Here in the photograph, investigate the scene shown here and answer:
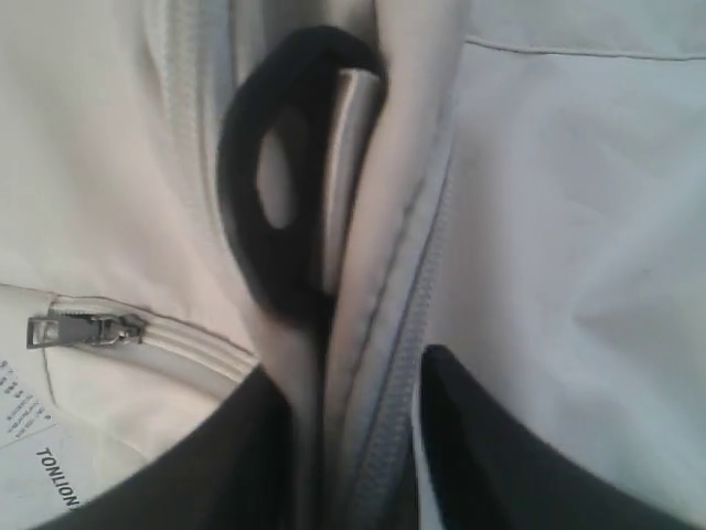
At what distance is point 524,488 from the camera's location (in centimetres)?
8.3

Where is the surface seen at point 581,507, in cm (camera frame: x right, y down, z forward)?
(2.6, 3.1, 6.3)

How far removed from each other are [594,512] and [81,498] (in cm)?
5.9

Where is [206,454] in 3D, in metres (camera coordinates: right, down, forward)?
(-0.023, 0.034, 0.087)

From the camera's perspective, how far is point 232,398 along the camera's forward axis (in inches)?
3.95

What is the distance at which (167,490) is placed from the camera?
0.068m

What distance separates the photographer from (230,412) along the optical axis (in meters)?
0.096

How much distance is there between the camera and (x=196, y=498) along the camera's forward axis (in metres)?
0.078

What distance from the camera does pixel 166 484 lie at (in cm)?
6.9

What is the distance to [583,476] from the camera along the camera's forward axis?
2.76 inches

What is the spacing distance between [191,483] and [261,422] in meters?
0.017

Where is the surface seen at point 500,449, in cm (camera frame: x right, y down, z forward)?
(2.5, 3.5, 9.1)

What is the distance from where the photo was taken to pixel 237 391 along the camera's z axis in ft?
0.336

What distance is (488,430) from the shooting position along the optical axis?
94mm
